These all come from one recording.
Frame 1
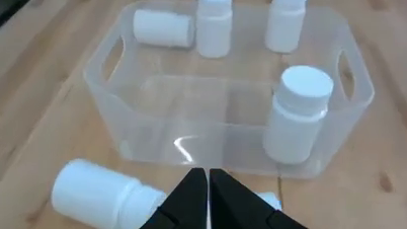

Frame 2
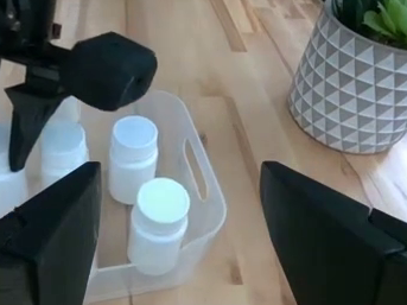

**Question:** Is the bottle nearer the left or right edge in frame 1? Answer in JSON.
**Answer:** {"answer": "right"}

